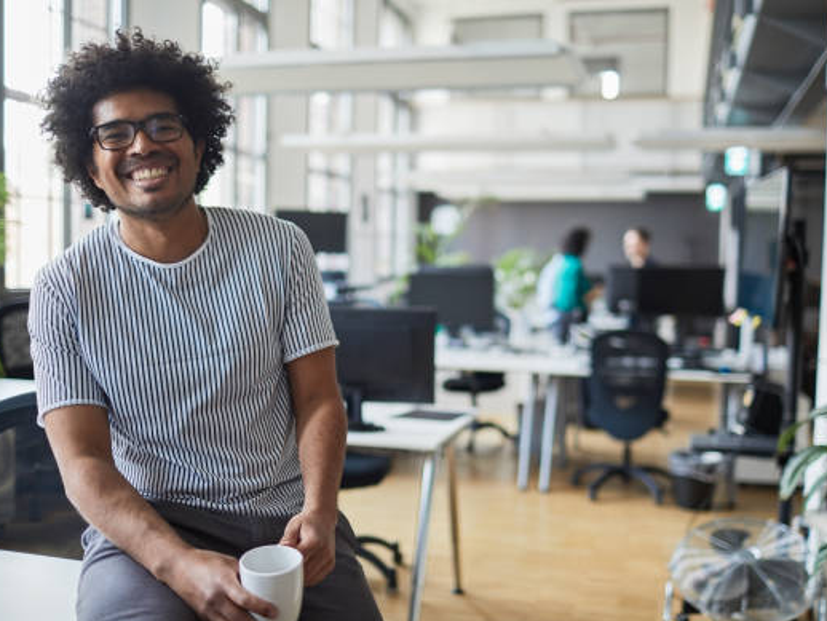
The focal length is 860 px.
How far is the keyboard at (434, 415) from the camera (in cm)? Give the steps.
Edge pixels: (396, 416), (465, 413)
Actual span: about 28.6 cm
Apparent span = sqrt((465 - 396)^2 + (416 - 413)^2) = 69 px
Distance from the camera = focal length * actual span / apparent span = 860 * 28.6 / 69 = 356.5 cm
